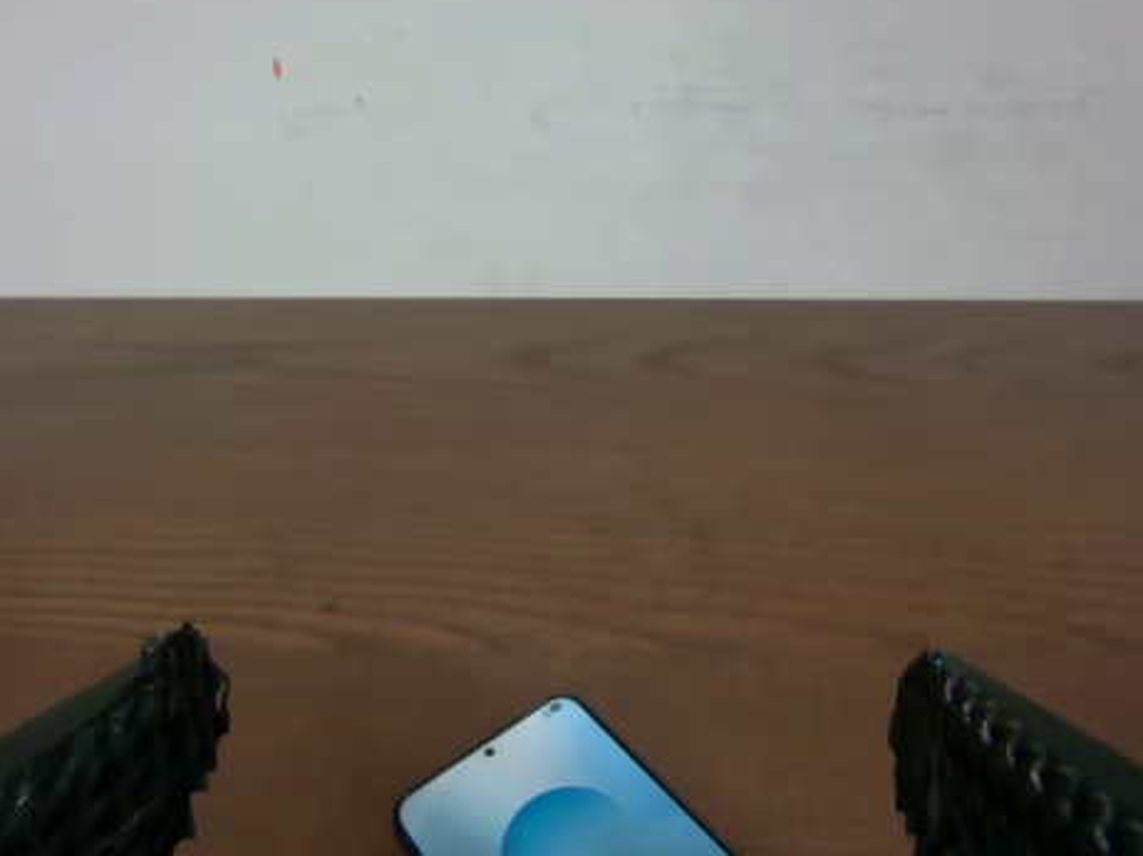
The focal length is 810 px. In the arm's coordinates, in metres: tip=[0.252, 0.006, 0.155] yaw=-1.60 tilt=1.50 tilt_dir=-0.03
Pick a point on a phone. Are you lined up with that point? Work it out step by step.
Phone: pixel (546, 792)
Spot straight below the gripper: below the picture
Offset right in the picture: about -0.003 m
Offset up in the picture: about 0.096 m
Picture right, in the arm's axes = (cos(yaw), sin(yaw)) = (cos(-1.60), sin(-1.60)) = (-0.029, -1.000)
Picture up, in the arm's axes = (-sin(yaw), cos(yaw)) = (1.000, -0.029)
Move = offset right * picture right + offset up * picture up = -0.003 * (-0.029, -1.000) + 0.096 * (1.000, -0.029) = (0.096, 0.000) m
Goal = tip + move = (0.252, 0.006) + (0.096, 0.000) = (0.348, 0.006) m
Length of the move = sqrt(0.096^2 + 0.000^2) = 0.096 m
Lined up (within 0.02 m)? 0.096 >= 0.02, so no
